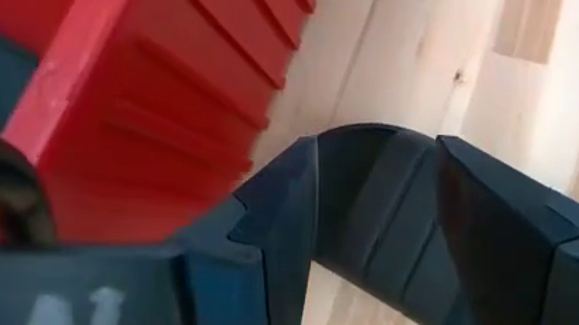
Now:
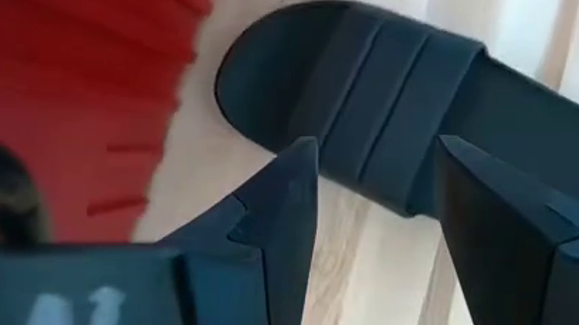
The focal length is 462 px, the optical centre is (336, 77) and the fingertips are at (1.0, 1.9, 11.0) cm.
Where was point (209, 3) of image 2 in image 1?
[266, 119]
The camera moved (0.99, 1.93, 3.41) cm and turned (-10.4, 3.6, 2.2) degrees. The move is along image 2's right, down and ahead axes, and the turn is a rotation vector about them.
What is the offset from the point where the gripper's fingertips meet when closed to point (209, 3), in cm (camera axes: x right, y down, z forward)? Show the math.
Match in image 1: (266, 119)
Lens distortion: small
Without the rotation = (266, 119) rotated by (10.4, -3.6, -2.2) degrees = (236, 38)
Parallax in y = 38 - 3 = 35 px
Pixels from centre = 38 - 77 = -39 px
Depth = (focal length · move down - pixels from centre · move ahead) / parallax = (462 · 1.93 - (-39) · 3.41) / 35 = (891.66 - (-132.99)) / 35 = 1024.65 / 35 = 29.3 cm
Right of the camera = (x - centre x) · depth / focal length = (209 - 336) · 29.3 / 462 = -8.1 cm
Down from the camera = (y - centre y) · depth / focal length = (3 - 77) · 29.3 / 462 = -4.7 cm
From the fingertips = (right, down, depth) - fingertips = (-8.1, -4.7, 29.3) - (1.0, 1.9, 11.0) = (-9.1, -6.6, 18.3) cm
Between the fingers? no
